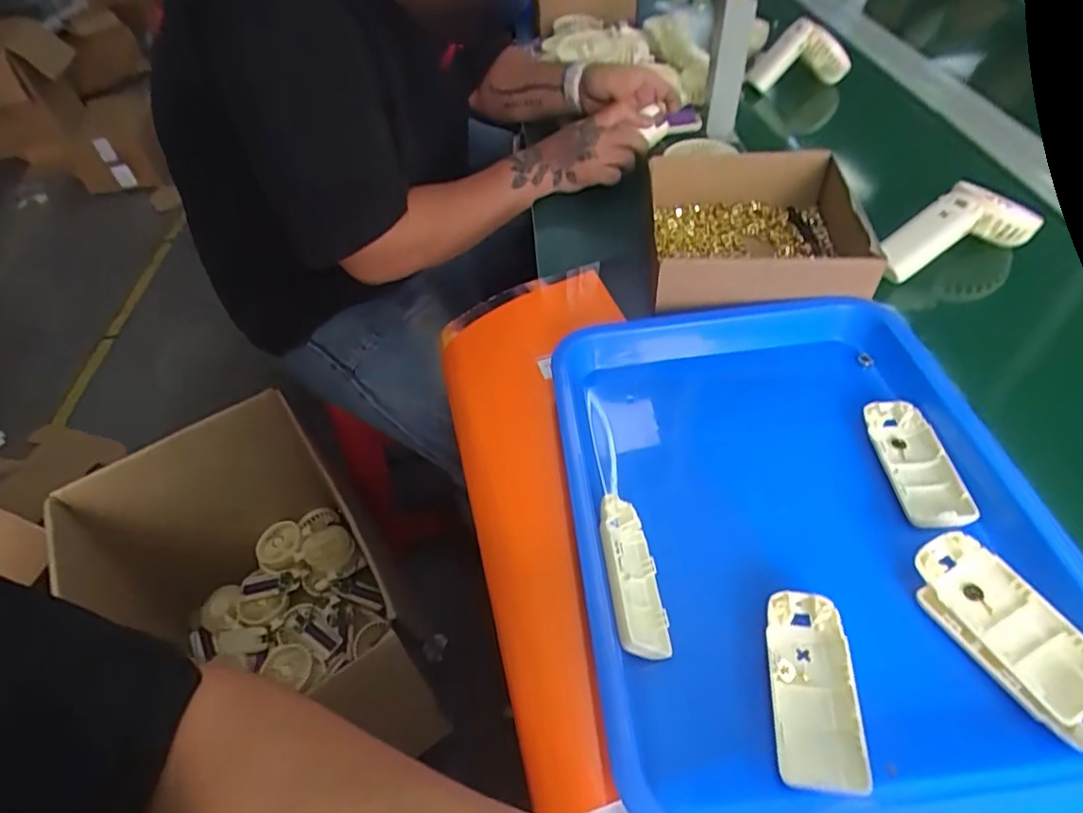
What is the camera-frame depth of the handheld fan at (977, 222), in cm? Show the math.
Edge pixels: (885, 269), (1043, 221)
Physical span across the line of sight ≈ 16.9 cm
Span in the image = √((1043 − 885)² + (269 − 221)²) = 165 px
Focal length ≈ 590 px
Depth = focal length × physical span ÷ span in the image = 590 × 16.9 ÷ 165 = 60.4 cm
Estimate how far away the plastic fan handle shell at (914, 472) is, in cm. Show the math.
Edge pixels: (879, 401), (951, 528)
Physical span across the line of sight ≈ 10.9 cm
Span in the image = √((951 − 879)² + (528 − 401)²) = 146 px
Depth = focal length × physical span ÷ span in the image = 590 × 10.9 ÷ 146 = 44.0 cm
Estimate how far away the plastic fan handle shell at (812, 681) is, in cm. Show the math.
Edge pixels: (799, 592), (828, 792)
Physical span across the line of sight ≈ 11.8 cm
Span in the image = √((828 − 799)² + (792 − 592)²) = 202 px
Depth = focal length × physical span ÷ span in the image = 590 × 11.8 ÷ 202 = 34.5 cm
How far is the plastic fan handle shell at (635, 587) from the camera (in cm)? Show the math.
Edge pixels: (617, 496), (650, 660)
Physical span across the line of sight ≈ 11.1 cm
Span in the image = √((650 − 617)² + (660 − 496)²) = 167 px
Depth = focal length × physical span ÷ span in the image = 590 × 11.1 ÷ 167 = 39.2 cm
